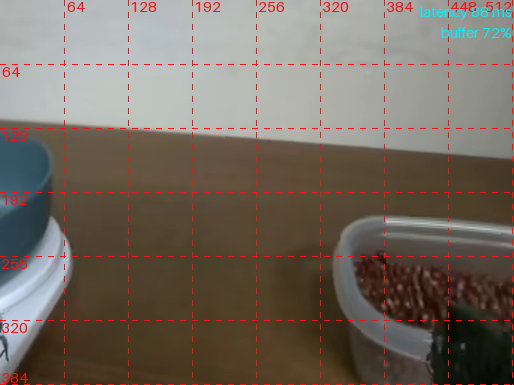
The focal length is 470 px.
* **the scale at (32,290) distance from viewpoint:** 32.8 centimetres.
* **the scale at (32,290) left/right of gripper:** Left.
